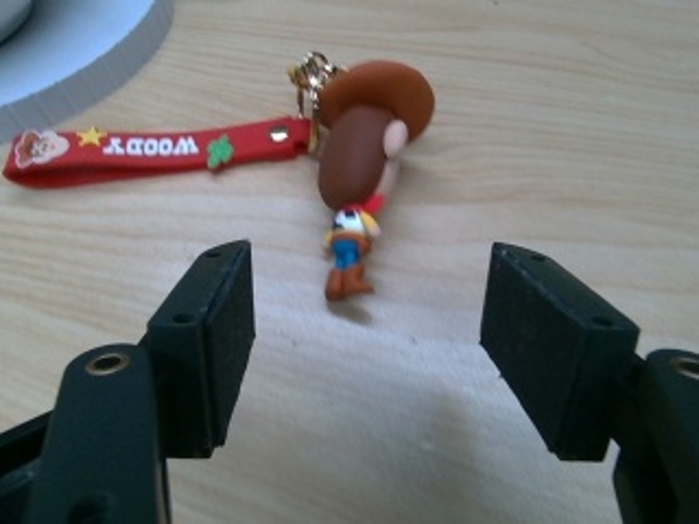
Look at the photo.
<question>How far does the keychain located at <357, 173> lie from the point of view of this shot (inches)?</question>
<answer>Around 5.4 inches</answer>
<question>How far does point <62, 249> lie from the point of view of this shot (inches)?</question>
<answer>Around 6.1 inches</answer>
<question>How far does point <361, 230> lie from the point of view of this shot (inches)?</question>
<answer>Around 5.4 inches</answer>
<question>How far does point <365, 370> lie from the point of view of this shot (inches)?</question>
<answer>Around 5.2 inches</answer>
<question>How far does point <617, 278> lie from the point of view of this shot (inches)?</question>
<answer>Around 5.7 inches</answer>
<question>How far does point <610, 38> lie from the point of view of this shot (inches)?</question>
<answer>Around 8.3 inches</answer>
